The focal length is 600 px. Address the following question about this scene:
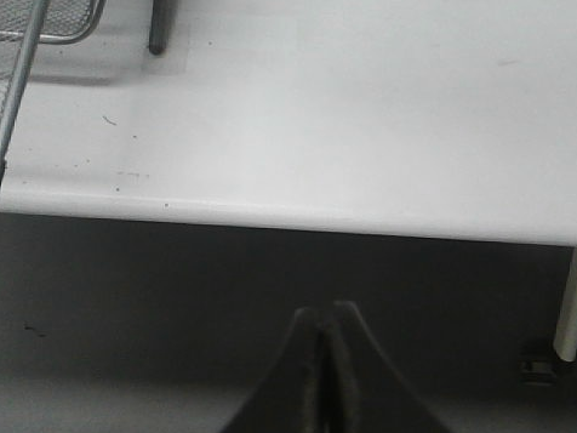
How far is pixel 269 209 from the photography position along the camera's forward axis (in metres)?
0.377

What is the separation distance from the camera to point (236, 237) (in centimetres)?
96.9

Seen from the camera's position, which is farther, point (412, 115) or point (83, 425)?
point (83, 425)

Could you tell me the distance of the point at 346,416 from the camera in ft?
0.251

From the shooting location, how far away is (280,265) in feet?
3.285

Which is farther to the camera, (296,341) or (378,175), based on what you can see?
(378,175)

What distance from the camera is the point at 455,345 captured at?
1.009 meters

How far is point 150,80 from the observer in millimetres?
409

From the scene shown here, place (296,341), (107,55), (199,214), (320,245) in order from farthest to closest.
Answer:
1. (320,245)
2. (107,55)
3. (199,214)
4. (296,341)

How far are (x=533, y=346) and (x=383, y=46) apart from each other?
2.494ft

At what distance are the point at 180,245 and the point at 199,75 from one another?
1.955ft

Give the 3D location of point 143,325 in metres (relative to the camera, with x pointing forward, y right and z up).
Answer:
(1.048, -0.246, -0.185)

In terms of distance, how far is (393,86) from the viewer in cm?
40.5

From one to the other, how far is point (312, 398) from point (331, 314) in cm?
3.2

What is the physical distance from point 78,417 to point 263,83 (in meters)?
0.798

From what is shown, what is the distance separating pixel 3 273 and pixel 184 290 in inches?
12.60

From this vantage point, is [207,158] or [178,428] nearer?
[207,158]

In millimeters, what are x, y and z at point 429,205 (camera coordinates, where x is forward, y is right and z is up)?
(376, 90, 7)

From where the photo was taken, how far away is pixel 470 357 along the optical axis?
1.003 meters

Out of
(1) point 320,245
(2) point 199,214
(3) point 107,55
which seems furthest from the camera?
(1) point 320,245

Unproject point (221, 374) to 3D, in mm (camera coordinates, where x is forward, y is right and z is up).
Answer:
(1022, -112, -263)

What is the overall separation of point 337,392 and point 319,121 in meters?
0.325

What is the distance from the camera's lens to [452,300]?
1.025 m
